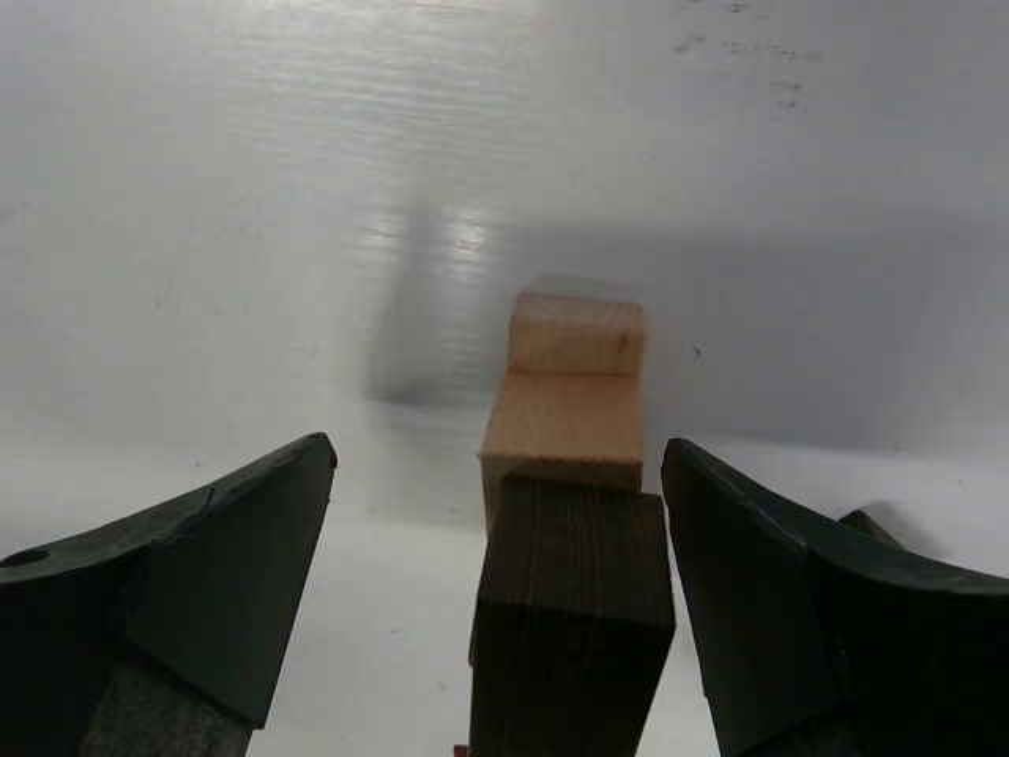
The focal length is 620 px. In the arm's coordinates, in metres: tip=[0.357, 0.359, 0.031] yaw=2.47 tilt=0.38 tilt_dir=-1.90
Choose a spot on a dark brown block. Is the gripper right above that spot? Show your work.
Dark brown block: pixel (573, 630)
Spot straight below the gripper: (495, 452)
Error right in the image ≈ 0.023 m
Error up in the image ≈ 0.008 m, after correcting for the viewing angle (in raw pixels, the point is below the landing spot)
Image right, in the arm's axes = (cos(yaw), sin(yaw)) = (cos(2.47), sin(2.47)) = (-0.783, 0.622)
Image up, in the arm's axes = (-sin(yaw), cos(yaw)) = (-0.622, -0.783)
Move = error right × image right + error up × image up = 0.023 × (-0.783, 0.622) + 0.008 × (-0.622, -0.783) = (-0.023, 0.008) m
Target = tip + move = (0.357, 0.359) + (-0.023, 0.008) = (0.334, 0.367) m
Length of the move = √((-0.023)² + 0.008²) = 0.024 m
Lined up (within 0.02 m)? 0.024 ≥ 0.02, so no
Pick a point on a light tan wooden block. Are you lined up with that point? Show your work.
Light tan wooden block: pixel (558, 335)
Spot straight below the gripper: (495, 452)
Error right in the image ≈ 0.014 m
Error up in the image ≈ 0.029 m
Image right, in the arm's axes = (cos(yaw), sin(yaw)) = (cos(2.47), sin(2.47)) = (-0.783, 0.622)
Image up, in the arm's axes = (-sin(yaw), cos(yaw)) = (-0.622, -0.783)
Move = error right × image right + error up × image up = 0.014 × (-0.783, 0.622) + 0.029 × (-0.622, -0.783) = (-0.029, -0.014) m
Target = tip + move = (0.357, 0.359) + (-0.029, -0.014) = (0.328, 0.345) m
Length of the move = √((-0.029)² + (-0.014)²) = 0.032 m
Lined up (within 0.02 m)? 0.032 ≥ 0.02, so no
